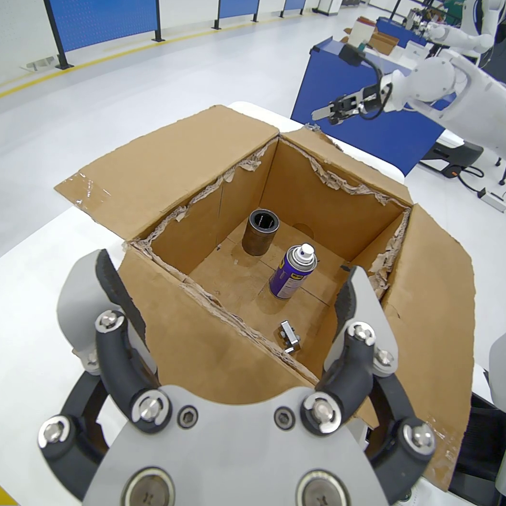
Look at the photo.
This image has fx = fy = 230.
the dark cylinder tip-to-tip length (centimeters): 8.3
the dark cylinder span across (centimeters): 4.9
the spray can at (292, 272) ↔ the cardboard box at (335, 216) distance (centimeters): 15.9
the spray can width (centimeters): 4.0
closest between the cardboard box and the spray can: spray can
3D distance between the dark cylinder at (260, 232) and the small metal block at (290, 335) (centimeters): 15.9
